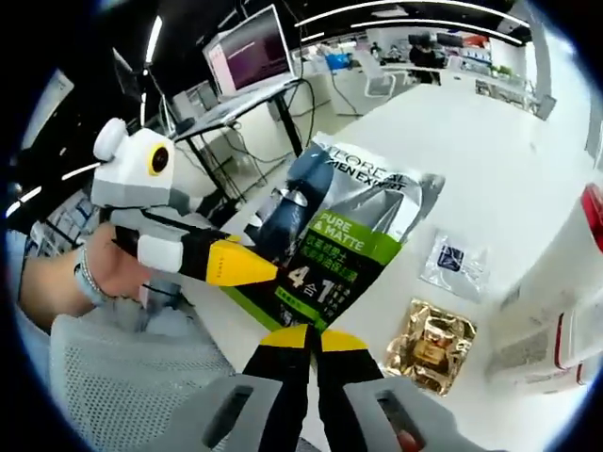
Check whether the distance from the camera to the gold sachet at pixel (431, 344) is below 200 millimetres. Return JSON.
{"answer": true}
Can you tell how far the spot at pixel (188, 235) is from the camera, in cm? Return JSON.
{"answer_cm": 10.4}
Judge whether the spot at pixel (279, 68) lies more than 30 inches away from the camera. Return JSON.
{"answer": false}
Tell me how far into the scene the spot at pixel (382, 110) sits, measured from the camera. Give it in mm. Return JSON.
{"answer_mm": 430}
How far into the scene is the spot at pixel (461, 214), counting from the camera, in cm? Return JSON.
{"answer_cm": 17.3}
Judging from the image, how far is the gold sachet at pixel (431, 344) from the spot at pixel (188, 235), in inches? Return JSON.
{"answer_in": 7.1}
